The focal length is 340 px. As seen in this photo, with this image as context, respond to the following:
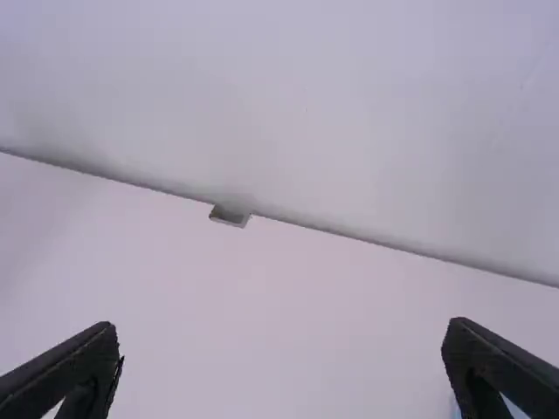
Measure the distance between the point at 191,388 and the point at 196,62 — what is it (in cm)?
38.7

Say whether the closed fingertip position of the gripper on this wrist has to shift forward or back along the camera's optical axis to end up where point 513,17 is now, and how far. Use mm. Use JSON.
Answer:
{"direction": "forward", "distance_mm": 185}

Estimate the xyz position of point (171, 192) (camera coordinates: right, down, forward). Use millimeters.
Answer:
(-201, -39, 633)

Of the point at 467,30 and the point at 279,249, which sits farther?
the point at 279,249

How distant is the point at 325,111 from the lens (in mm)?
402

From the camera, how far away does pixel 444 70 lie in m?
0.33

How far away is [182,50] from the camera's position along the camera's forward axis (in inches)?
15.72

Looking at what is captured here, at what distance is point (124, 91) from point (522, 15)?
18.29 inches

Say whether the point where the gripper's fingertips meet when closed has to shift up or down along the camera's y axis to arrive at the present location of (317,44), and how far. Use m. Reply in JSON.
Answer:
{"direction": "up", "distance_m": 0.207}

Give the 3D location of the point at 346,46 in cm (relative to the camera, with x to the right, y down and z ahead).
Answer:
(6.5, -16.6, 33.9)

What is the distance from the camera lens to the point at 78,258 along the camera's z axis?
518 millimetres

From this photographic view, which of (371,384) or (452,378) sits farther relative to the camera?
(371,384)

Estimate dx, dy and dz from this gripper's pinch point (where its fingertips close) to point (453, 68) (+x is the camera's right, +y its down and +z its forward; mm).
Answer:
(164, -173, 229)

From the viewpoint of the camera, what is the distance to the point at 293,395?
1.298ft

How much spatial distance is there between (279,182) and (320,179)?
0.211 feet

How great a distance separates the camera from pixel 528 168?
1.234 ft

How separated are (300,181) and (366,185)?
96mm

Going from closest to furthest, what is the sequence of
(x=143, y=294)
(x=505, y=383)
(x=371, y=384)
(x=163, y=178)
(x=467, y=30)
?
(x=505, y=383) < (x=467, y=30) < (x=371, y=384) < (x=143, y=294) < (x=163, y=178)

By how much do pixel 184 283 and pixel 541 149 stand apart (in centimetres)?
46.3

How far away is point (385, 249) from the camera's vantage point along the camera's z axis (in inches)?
20.41

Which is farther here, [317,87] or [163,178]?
[163,178]

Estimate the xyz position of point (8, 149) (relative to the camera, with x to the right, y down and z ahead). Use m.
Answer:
(-0.568, -0.133, 0.707)

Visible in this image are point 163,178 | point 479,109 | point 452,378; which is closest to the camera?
point 452,378

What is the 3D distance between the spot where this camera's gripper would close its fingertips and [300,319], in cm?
37.4

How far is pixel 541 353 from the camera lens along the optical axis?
16.44 inches

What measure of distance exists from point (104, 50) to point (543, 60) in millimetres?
482

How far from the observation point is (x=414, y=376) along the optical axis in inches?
15.96
